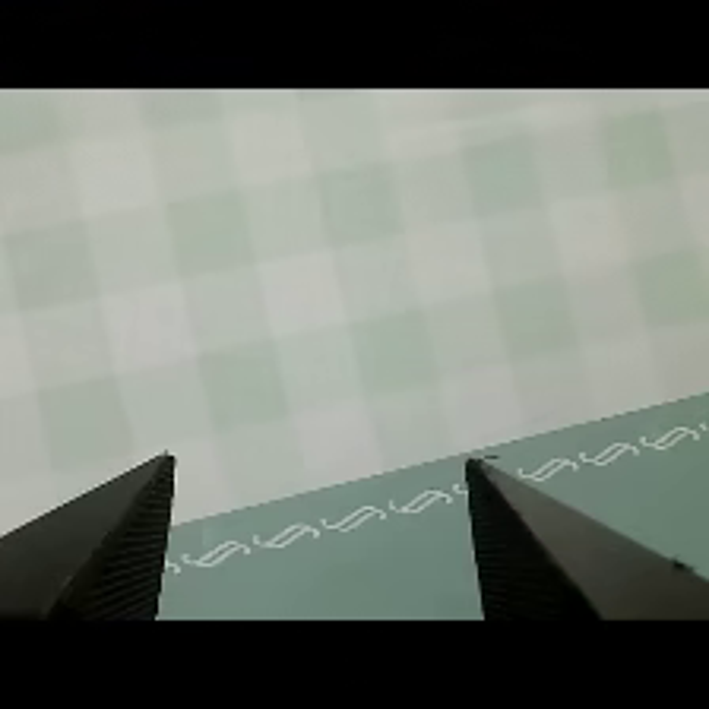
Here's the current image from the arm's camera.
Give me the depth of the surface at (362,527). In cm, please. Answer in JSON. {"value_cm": 37.7}
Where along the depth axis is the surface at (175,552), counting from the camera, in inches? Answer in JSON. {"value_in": 14.3}
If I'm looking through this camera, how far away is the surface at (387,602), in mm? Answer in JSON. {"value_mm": 376}
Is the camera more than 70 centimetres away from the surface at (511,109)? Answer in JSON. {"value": false}
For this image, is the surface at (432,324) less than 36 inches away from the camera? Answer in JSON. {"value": true}
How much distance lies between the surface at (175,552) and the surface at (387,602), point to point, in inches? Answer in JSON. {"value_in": 4.2}
